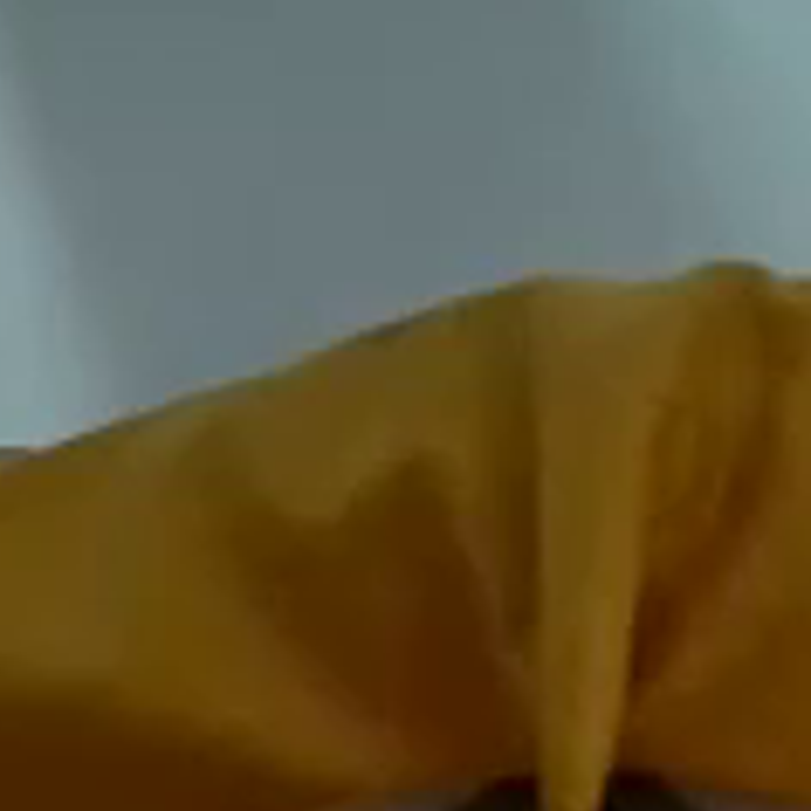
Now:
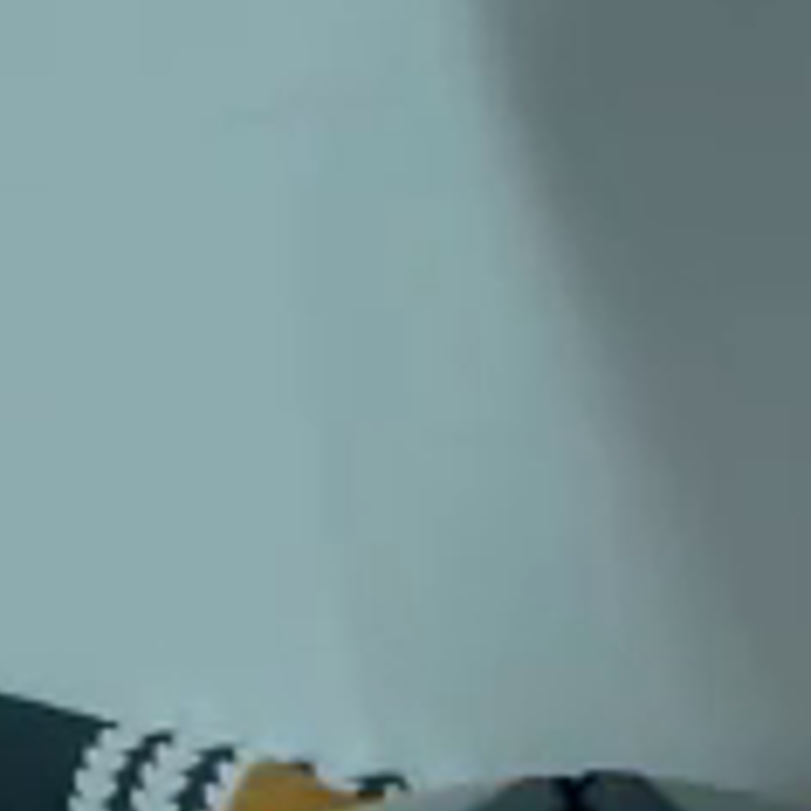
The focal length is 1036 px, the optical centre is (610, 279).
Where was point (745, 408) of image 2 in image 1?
[127, 129]
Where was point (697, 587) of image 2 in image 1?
[98, 371]
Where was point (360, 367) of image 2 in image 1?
out of view
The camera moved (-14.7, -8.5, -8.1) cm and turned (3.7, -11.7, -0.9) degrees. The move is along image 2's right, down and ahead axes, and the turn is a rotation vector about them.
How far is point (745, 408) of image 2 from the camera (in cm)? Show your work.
Match in image 1: (127, 129)
Lens distortion: too large to triangulate
Depth by eye ≈ 43.4 cm
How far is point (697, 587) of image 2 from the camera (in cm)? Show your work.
Match in image 1: (98, 371)
Lens distortion: too large to triangulate
Depth by eye ≈ 45.3 cm
